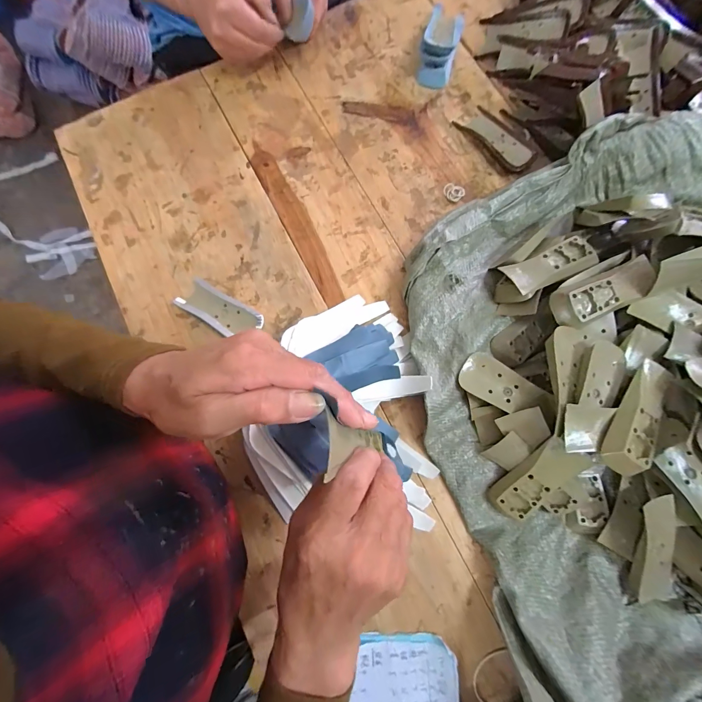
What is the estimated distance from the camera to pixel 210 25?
0.42 meters

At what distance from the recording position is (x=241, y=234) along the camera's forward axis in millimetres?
437

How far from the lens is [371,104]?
48.0cm

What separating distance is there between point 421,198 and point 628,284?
0.26 metres

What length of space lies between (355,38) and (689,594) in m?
0.82

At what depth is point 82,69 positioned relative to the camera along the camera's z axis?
3.892 ft

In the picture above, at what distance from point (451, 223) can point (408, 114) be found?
0.21 meters

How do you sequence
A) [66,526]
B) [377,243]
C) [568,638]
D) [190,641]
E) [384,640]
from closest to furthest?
[66,526], [190,641], [568,638], [384,640], [377,243]

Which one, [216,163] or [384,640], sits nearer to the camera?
[384,640]

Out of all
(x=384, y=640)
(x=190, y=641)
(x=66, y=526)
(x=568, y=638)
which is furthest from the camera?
(x=384, y=640)

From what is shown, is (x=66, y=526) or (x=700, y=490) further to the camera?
(x=700, y=490)

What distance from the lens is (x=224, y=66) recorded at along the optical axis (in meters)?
0.50

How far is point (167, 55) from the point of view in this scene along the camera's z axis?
2.176 feet

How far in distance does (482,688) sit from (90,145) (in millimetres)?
818

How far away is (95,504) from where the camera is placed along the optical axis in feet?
0.57

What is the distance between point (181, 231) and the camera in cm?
43.7

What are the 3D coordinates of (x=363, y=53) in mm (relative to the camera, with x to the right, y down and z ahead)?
(19, -455, 500)

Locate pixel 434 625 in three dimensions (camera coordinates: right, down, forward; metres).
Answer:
(0.086, 0.282, 0.335)

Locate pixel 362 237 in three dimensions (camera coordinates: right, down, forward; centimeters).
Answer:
(1.6, -15.0, 43.3)

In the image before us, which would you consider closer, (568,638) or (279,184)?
(568,638)

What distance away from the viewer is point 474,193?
44.5cm

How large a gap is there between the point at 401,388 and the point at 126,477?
0.847ft

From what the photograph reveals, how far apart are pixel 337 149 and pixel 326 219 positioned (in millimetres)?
110
